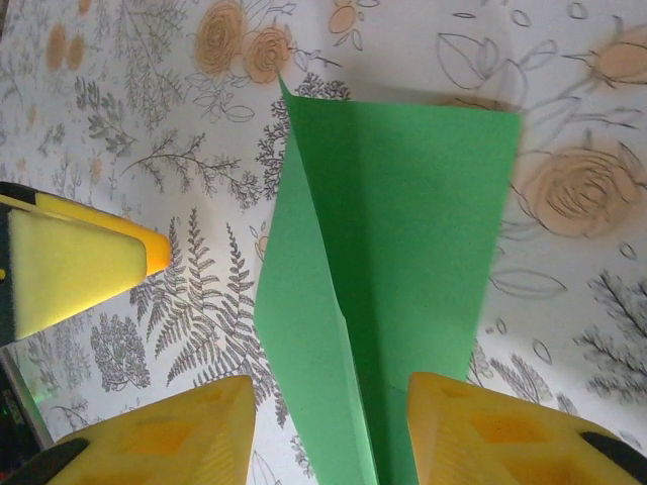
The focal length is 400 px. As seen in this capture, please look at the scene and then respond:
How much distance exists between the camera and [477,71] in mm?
132

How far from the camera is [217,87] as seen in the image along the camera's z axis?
208 millimetres

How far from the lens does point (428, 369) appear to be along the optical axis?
0.14 meters

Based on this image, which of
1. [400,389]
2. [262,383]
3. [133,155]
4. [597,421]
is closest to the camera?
[597,421]

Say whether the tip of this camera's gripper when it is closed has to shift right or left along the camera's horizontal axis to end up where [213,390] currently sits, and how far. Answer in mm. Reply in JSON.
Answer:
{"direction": "left", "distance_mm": 25}

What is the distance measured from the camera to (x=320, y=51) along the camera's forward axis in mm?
170

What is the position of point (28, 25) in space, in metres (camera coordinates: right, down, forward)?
(-0.279, -0.203, 0.366)

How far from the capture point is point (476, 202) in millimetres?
130

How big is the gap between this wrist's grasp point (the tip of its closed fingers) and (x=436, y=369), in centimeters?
5.7

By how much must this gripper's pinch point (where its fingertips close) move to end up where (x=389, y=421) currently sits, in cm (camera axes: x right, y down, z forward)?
(2.2, 3.0, 5.0)

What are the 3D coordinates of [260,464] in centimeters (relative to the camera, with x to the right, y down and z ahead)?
(-3.1, 10.3, 18.2)

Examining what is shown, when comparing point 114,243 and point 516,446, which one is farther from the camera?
point 114,243

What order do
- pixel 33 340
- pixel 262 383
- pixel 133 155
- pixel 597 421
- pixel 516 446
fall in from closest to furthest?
pixel 516 446 → pixel 597 421 → pixel 262 383 → pixel 133 155 → pixel 33 340

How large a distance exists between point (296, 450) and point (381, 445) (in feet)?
0.15

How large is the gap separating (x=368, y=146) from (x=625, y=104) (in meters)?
0.08

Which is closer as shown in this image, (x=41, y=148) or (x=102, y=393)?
(x=102, y=393)

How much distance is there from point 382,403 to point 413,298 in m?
0.04

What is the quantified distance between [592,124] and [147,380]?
25.2 centimetres

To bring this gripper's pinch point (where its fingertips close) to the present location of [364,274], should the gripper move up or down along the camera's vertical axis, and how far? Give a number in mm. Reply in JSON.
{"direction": "up", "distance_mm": 23}

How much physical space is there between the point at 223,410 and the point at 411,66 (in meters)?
0.13

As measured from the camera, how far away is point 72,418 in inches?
11.46

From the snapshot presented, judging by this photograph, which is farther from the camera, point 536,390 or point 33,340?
point 33,340

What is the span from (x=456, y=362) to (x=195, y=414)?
92mm

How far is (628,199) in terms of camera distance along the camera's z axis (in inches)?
4.23

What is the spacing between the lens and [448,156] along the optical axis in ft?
0.44

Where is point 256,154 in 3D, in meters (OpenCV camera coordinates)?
(-0.034, -0.042, 0.190)

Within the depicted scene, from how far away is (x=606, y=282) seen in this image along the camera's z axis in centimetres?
11.0
